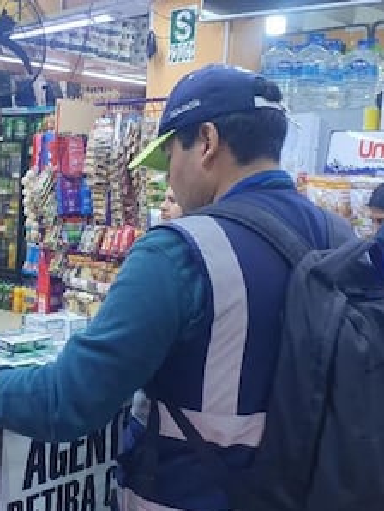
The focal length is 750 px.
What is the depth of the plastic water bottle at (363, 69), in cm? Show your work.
Opposite edges: (363, 39), (363, 108)
True span: about 39.9 cm
Span in the image = 108 - 39 = 69 px
Depth = focal length * true span / span in the image = 750 * 39.9 / 69 = 433.7 cm
